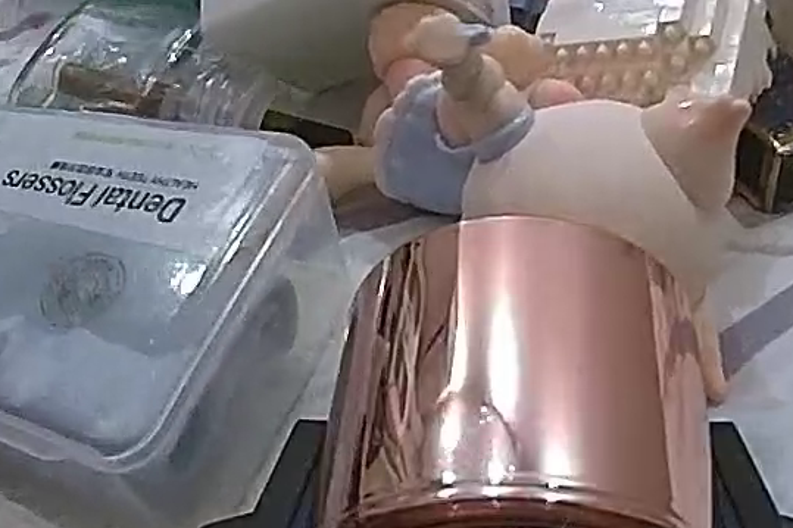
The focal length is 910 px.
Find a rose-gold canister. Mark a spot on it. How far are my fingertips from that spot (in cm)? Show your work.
Where the fingertips would meet: pixel (516, 471), depth ≈ 12.9 cm
Rose-gold canister: pixel (514, 515), depth ≈ 8.0 cm
Forward = object depth - fingertip depth = 8.0 - 12.9 = -4.9 cm
Right of the fingertips ≈ -0.1 cm
Down from the fingertips ≈ -1.0 cm
Total distance = √(forward² + right² + down²) = √((-4.9)² + (-0.1)² + (-1.0)²) = 5.0 cm
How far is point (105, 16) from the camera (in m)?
0.187
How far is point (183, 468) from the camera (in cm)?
11.7
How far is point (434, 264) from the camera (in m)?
0.103
